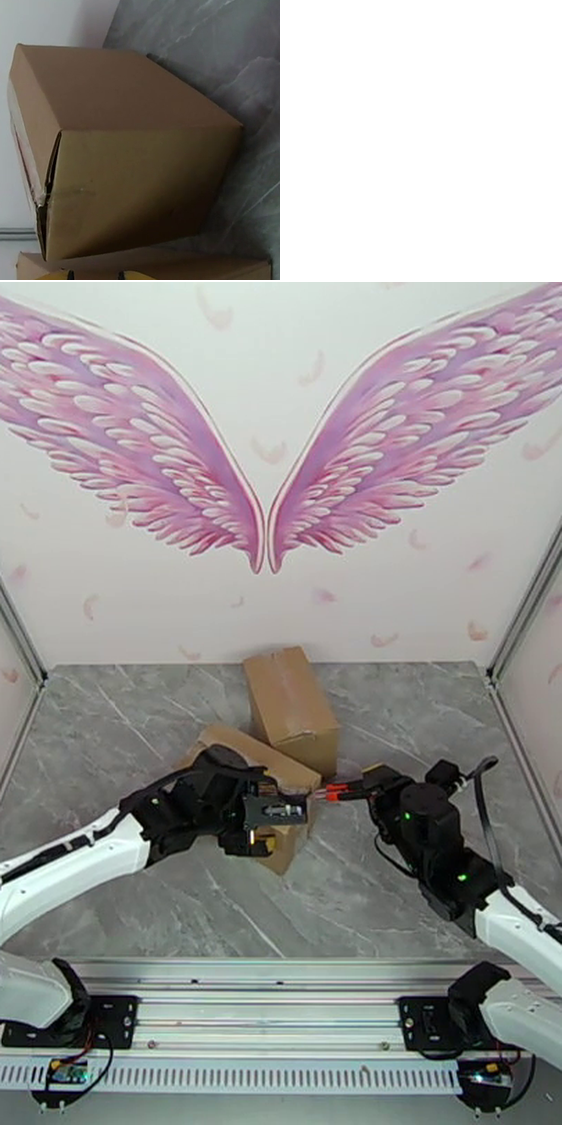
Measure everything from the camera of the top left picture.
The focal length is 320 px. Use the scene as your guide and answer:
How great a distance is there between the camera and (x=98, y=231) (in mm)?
252

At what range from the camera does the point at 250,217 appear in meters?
0.269

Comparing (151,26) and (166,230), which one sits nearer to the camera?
(166,230)

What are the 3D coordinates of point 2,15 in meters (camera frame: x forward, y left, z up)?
(0.458, 0.219, 0.202)

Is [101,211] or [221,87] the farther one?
[221,87]

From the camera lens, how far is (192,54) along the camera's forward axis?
0.351 metres

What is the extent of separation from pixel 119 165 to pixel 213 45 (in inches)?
6.95

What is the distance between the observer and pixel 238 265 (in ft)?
0.760

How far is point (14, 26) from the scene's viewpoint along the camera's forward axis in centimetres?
48.0

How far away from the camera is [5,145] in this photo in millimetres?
653

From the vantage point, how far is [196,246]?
327 mm

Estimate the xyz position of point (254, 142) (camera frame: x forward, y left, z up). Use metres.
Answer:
(0.274, -0.103, -0.003)

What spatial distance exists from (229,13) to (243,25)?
25 mm

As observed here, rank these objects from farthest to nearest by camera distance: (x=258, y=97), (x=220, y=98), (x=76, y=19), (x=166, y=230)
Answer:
(x=76, y=19)
(x=220, y=98)
(x=166, y=230)
(x=258, y=97)

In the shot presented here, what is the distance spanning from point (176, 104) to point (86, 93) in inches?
3.08

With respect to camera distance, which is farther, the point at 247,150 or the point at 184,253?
the point at 184,253

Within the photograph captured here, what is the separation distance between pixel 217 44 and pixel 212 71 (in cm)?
2.8

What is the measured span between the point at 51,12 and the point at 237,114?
1.172ft

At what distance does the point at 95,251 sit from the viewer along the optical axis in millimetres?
265

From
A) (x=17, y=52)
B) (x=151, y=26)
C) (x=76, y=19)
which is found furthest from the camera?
(x=76, y=19)

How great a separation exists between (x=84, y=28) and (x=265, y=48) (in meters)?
0.358

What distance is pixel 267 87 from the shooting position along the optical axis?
0.857ft

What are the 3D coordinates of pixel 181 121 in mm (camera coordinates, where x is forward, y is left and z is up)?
(246, -32, 14)
